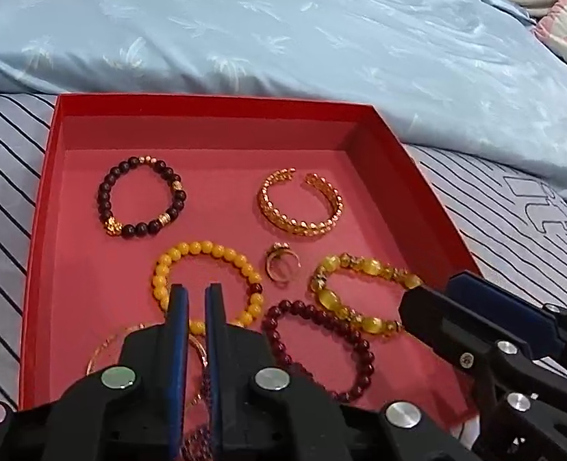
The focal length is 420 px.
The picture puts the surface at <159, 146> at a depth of 291 mm.
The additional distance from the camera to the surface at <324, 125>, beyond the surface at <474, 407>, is 99 mm.
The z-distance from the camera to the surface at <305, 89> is 348 mm.
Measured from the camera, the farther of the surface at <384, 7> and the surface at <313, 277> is the surface at <384, 7>.
